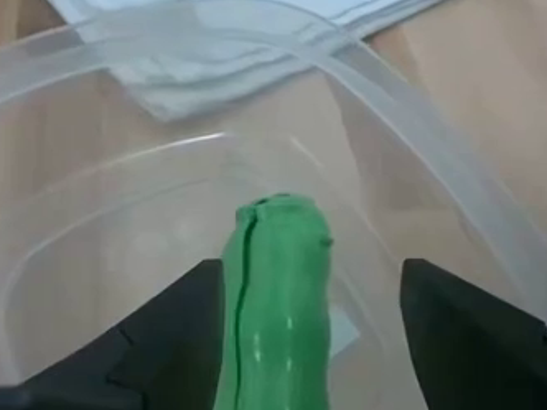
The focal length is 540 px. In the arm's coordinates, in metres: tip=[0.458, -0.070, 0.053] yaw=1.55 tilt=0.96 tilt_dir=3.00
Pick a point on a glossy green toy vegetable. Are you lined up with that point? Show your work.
Glossy green toy vegetable: at (271, 405)
Going straight down, the gripper lands at: (287, 324)
Gap right in the picture: about -0.004 m
Gap up in the picture: about -0.018 m
Picture right, in the arm's axes = (cos(yaw), sin(yaw)) = (cos(1.55), sin(1.55)) = (0.021, 1.000)
Picture up, in the arm's axes = (-sin(yaw), cos(yaw)) = (-1.000, 0.021)
Move = gap right * picture right + gap up * picture up = -0.004 * (0.021, 1.000) + (-0.018) * (-1.000, 0.021) = (0.018, -0.004) m
Goal = tip + move = (0.458, -0.070) + (0.018, -0.004) = (0.476, -0.074) m
Distance to move = sqrt(0.018^2 + (-0.004)^2) = 0.018 m
Lined up (within 0.02 m)? 0.018 < 0.02, so yes
